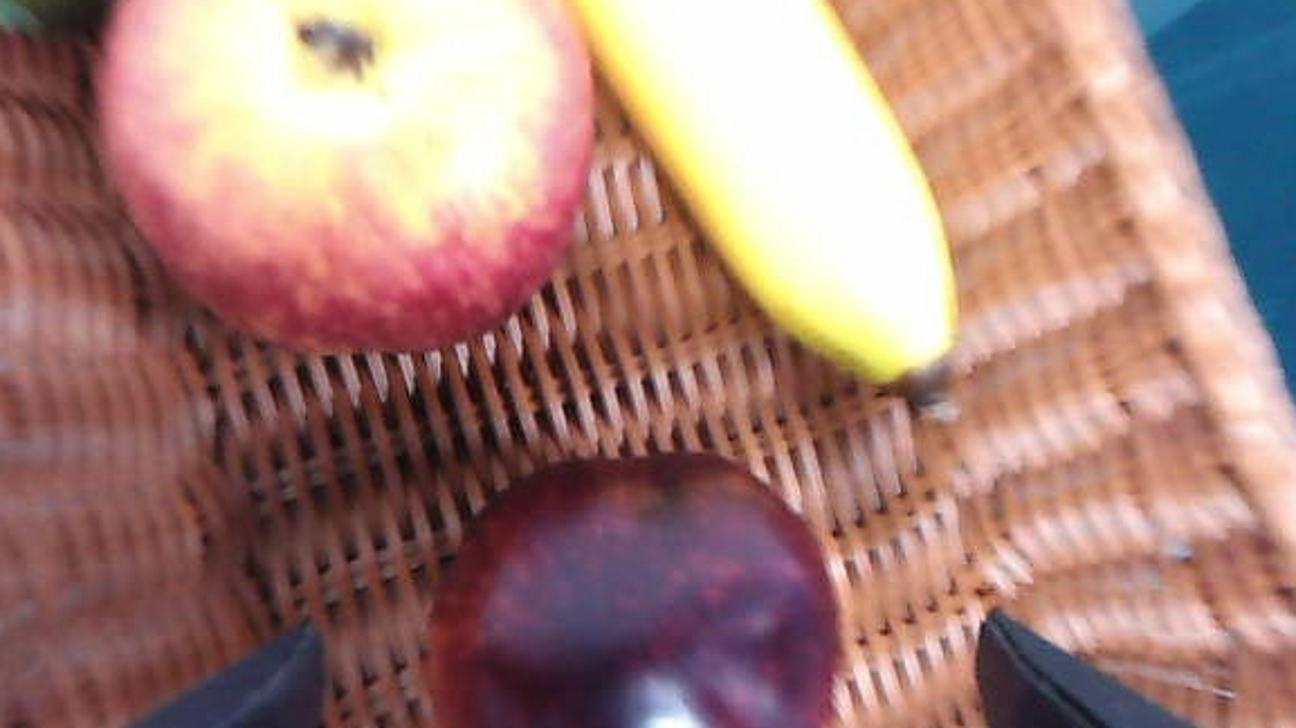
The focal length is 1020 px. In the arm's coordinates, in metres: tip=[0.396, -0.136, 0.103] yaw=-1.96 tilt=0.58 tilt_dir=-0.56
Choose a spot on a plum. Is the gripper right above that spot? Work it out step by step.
Plum: pixel (639, 650)
Where the gripper would land: (656, 647)
Gap right in the picture ≈ -0.003 m
Gap up in the picture ≈ 0.000 m
Picture right, in the arm's axes = (cos(yaw), sin(yaw)) = (cos(-1.96), sin(-1.96)) = (-0.379, -0.925)
Picture up, in the arm's axes = (-sin(yaw), cos(yaw)) = (0.925, -0.379)
Move = gap right × picture right + gap up × picture up = -0.003 × (-0.379, -0.925) + 0.000 × (0.925, -0.379) = (0.001, 0.003) m
Goal = tip + move = (0.396, -0.136) + (0.001, 0.003) = (0.397, -0.133) m
Distance to move = √(0.001² + 0.003²) = 0.003 m
Lined up (within 0.02 m)? 0.003 < 0.02, so yes
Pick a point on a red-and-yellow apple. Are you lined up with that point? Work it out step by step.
Red-and-yellow apple: pixel (349, 99)
Where the gripper would land: (656, 647)
Gap right in the picture ≈ -0.040 m
Gap up in the picture ≈ 0.069 m
Picture right, in the arm's axes = (cos(yaw), sin(yaw)) = (cos(-1.96), sin(-1.96)) = (-0.379, -0.925)
Picture up, in the arm's axes = (-sin(yaw), cos(yaw)) = (0.925, -0.379)
Move = gap right × picture right + gap up × picture up = -0.040 × (-0.379, -0.925) + 0.069 × (0.925, -0.379) = (0.079, 0.011) m
Goal = tip + move = (0.396, -0.136) + (0.079, 0.011) = (0.475, -0.125) m
Distance to move = √(0.079² + 0.011²) = 0.080 m
Lined up (within 0.02 m)? 0.080 ≥ 0.02, so no
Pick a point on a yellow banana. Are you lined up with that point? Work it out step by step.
Yellow banana: pixel (728, 113)
Where the gripper would land: (656, 647)
Gap right in the picture ≈ 0.014 m
Gap up in the picture ≈ 0.086 m
Picture right, in the arm's axes = (cos(yaw), sin(yaw)) = (cos(-1.96), sin(-1.96)) = (-0.379, -0.925)
Picture up, in the arm's axes = (-sin(yaw), cos(yaw)) = (0.925, -0.379)
Move = gap right × picture right + gap up × picture up = 0.014 × (-0.379, -0.925) + 0.086 × (0.925, -0.379) = (0.074, -0.046) m
Goal = tip + move = (0.396, -0.136) + (0.074, -0.046) = (0.470, -0.182) m
Distance to move = √(0.074² + (-0.046)²) = 0.087 m
Lined up (within 0.02 m)? 0.087 ≥ 0.02, so no
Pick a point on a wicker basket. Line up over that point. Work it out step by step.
Wicker basket: pixel (1180, 425)
Where the gripper would land: (656, 647)
Gap right in the picture ≈ 0.085 m
Gap up in the picture ≈ 0.034 m
Picture right, in the arm's axes = (cos(yaw), sin(yaw)) = (cos(-1.96), sin(-1.96)) = (-0.379, -0.925)
Picture up, in the arm's axes = (-sin(yaw), cos(yaw)) = (0.925, -0.379)
Move = gap right × picture right + gap up × picture up = 0.085 × (-0.379, -0.925) + 0.034 × (0.925, -0.379) = (-0.001, -0.092) m
Goal = tip + move = (0.396, -0.136) + (-0.001, -0.092) = (0.395, -0.228) m
Distance to move = √((-0.001)² + (-0.092)²) = 0.092 m
Lined up already (within 0.02 m)? 0.092 ≥ 0.02, so no
